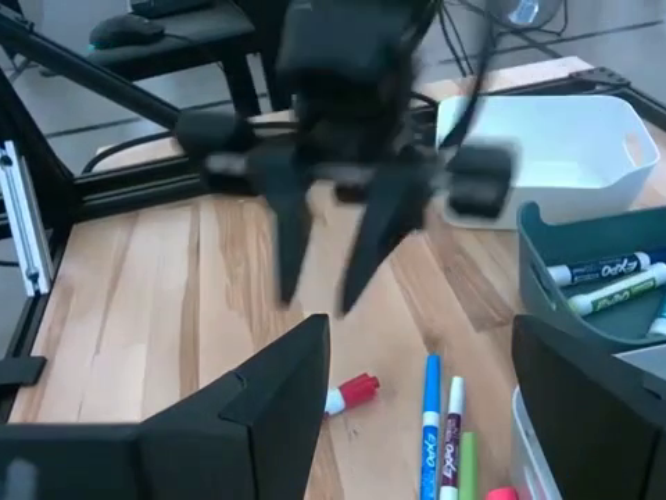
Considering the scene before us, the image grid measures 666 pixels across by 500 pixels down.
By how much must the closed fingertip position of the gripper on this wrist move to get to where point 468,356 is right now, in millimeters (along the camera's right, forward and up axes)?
(83, 231, -63)

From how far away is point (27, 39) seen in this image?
41.6cm

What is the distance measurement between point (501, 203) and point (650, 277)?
214mm

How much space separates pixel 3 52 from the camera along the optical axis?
44.9 cm

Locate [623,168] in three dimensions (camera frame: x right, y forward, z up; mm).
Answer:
(292, 424, 82)

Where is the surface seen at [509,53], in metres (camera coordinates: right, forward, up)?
(1.162, 2.849, 1.290)

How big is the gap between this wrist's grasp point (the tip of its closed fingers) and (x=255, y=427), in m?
0.056

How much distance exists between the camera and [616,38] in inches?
112.59

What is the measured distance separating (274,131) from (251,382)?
196 mm

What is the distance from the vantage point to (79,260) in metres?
0.487

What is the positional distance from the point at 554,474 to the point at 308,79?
17.5 cm

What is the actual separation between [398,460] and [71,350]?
0.288 metres

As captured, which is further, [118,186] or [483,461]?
[118,186]

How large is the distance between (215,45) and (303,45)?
71.1 cm

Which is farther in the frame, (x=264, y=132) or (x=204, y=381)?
(x=204, y=381)

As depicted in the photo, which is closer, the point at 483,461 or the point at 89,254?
the point at 483,461

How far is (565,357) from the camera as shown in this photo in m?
0.077

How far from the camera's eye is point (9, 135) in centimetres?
46.0

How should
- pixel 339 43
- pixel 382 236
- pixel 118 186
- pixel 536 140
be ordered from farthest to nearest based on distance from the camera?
pixel 118 186 → pixel 536 140 → pixel 382 236 → pixel 339 43

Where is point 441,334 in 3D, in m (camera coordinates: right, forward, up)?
(0.088, 0.357, -0.068)

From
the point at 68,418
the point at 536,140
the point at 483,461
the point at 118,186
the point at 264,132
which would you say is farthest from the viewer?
the point at 118,186

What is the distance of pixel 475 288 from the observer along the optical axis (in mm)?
386

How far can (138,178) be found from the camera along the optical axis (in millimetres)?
563

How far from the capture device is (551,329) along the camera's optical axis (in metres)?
0.091

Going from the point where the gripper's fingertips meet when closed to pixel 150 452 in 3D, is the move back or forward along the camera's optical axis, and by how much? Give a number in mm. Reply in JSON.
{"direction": "back", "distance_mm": 68}

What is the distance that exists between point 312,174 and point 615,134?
0.373m

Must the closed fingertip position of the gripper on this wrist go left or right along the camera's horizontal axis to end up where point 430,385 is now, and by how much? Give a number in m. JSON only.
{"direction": "right", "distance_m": 0.048}
